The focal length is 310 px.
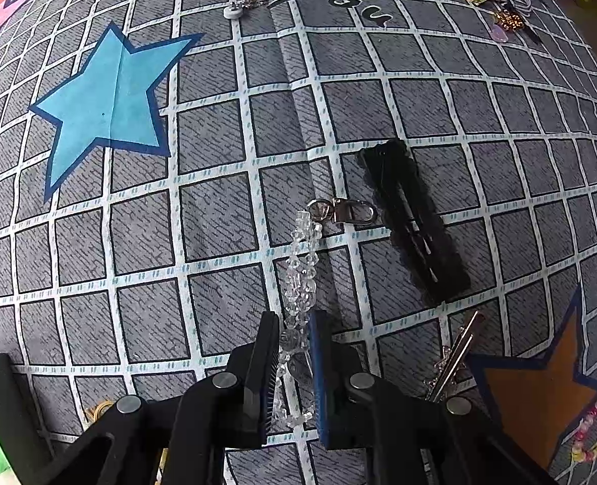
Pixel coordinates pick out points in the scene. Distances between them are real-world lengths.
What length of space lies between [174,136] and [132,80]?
56 mm

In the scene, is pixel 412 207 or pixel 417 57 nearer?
pixel 412 207

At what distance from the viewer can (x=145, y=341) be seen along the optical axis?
0.129 metres

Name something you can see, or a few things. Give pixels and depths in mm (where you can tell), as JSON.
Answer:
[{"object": "black lace hair clip", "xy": [413, 224]}, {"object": "grey checked tablecloth", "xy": [216, 219], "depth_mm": 139}, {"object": "yellow hair tie", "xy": [100, 410]}, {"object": "silver clip", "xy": [456, 357], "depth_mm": 130}, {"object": "clear bead bracelet", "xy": [299, 259]}]

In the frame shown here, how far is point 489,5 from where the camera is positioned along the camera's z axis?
178mm

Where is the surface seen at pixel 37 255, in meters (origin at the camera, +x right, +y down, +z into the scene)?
(-0.149, 0.008, 0.132)

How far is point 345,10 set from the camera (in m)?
0.164

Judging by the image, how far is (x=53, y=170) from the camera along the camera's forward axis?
14.0cm

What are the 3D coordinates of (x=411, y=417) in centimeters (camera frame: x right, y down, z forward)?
(2.6, 4.0, 6.1)

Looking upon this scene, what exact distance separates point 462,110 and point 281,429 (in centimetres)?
19.8

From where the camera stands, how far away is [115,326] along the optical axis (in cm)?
12.9

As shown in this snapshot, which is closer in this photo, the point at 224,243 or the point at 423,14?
the point at 224,243

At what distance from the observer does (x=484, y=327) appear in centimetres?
13.6

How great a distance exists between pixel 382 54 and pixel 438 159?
7.4 centimetres

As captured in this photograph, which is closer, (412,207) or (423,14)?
(412,207)

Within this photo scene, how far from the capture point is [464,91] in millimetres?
156

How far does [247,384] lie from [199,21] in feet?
0.675

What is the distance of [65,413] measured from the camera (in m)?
0.119
